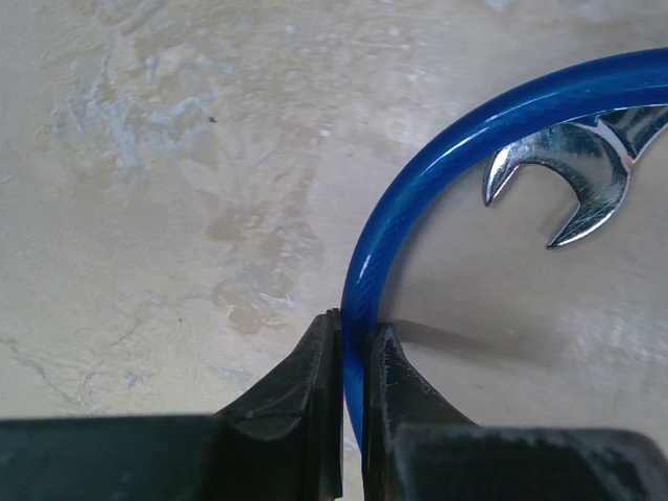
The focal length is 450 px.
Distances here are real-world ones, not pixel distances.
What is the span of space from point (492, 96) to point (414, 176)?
30 mm

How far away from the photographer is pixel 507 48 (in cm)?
11.2

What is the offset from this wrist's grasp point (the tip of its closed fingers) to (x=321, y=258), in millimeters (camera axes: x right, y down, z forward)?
(-13, -23, 9)

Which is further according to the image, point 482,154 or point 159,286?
point 159,286

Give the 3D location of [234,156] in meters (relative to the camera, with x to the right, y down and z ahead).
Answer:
(-0.034, -0.033, 0.160)

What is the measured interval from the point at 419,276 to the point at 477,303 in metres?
0.020

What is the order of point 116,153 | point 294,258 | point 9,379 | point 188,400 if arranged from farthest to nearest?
point 9,379
point 188,400
point 116,153
point 294,258

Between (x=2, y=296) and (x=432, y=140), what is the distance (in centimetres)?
24.3

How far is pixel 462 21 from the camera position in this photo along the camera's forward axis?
0.378 ft

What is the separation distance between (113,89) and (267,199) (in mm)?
74

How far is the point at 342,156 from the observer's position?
0.142 metres

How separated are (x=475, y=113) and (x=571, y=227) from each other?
4.1 centimetres

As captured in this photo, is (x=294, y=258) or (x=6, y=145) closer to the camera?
(x=294, y=258)

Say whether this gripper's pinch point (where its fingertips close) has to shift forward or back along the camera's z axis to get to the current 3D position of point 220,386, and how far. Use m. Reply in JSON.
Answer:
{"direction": "forward", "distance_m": 0.051}

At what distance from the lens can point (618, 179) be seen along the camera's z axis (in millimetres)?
108

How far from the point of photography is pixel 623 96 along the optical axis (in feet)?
0.310

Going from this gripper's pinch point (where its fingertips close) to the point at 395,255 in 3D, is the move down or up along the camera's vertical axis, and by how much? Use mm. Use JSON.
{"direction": "up", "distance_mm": 24}

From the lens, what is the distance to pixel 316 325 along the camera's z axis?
129mm

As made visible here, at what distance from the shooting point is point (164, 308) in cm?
19.9

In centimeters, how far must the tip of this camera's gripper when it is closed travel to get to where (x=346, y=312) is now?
1.0

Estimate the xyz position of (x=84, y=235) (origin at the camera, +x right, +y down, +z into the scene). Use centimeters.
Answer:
(-10.8, -0.7, 20.7)

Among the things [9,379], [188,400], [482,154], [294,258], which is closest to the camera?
[482,154]

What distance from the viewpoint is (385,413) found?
73mm

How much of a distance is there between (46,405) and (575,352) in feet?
0.904

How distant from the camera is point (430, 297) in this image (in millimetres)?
143

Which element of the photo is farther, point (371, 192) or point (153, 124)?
point (153, 124)

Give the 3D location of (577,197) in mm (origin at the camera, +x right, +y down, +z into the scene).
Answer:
(66, -14, 115)
